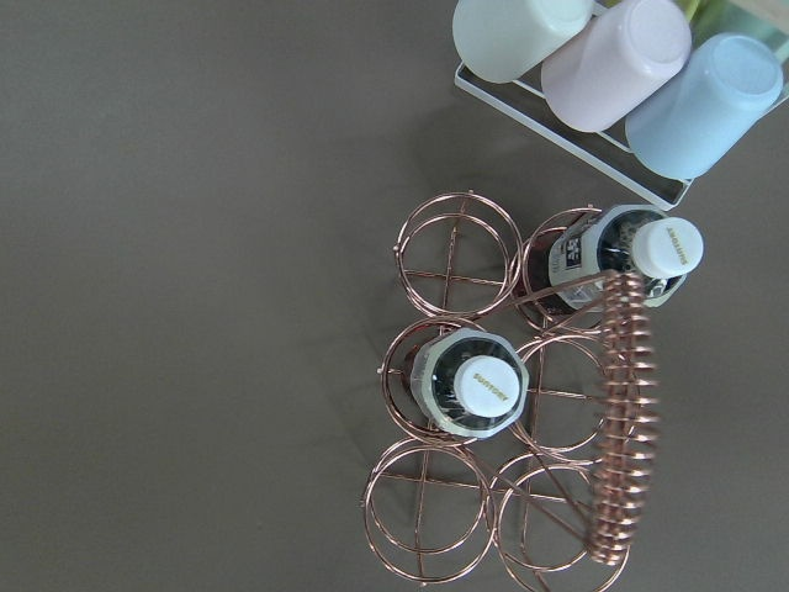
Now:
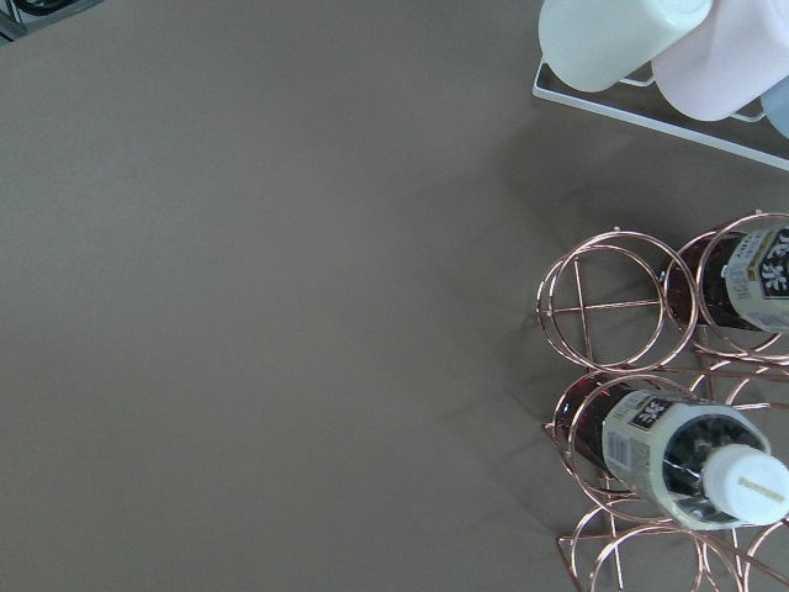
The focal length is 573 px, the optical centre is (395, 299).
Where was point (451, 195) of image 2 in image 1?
[360, 149]
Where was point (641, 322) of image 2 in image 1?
[491, 298]
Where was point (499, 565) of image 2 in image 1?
[318, 486]
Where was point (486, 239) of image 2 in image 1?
[380, 196]
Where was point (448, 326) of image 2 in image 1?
[327, 263]
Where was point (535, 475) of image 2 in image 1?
[370, 413]
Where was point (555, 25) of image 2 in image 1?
[470, 13]
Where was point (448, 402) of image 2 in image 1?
[309, 331]
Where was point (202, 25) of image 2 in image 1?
out of view
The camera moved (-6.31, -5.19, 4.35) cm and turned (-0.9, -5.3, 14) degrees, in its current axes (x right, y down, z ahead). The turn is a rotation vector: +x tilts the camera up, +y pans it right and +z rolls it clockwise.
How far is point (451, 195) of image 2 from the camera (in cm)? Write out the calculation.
In image 1: (360, 149)
Lens distortion: small
With the camera's turn undone = (360, 149) rotated by (0.9, 5.3, -14) degrees = (376, 147)
Parallax in x = 376 − 451 = -75 px
Pixels from centre = 376 − 395 = -19 px
Depth = (focal length × move right − pixels from centre × move ahead) ÷ parallax = (573 × (-6.31) − (-19) × 4.35) ÷ (-75) = (-3615.63 − (-82.65)) ÷ (-75) = -3532.98 ÷ (-75) = 47.1 cm
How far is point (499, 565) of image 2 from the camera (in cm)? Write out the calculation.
In image 1: (318, 486)
Lens distortion: small
With the camera's turn undone = (318, 486) rotated by (0.9, 5.3, -14) degrees = (417, 482)
Parallax in y = 482 − 565 = -83 px
Pixels from centre = 482 − 299 = 183 px
Depth = (focal length × move down − pixels from centre × move ahead) ÷ parallax = (573 × (-5.19) − 183 × 4.35) ÷ (-83) = (-2973.87 − 796.05) ÷ (-83) = -3769.92 ÷ (-83) = 45.4 cm
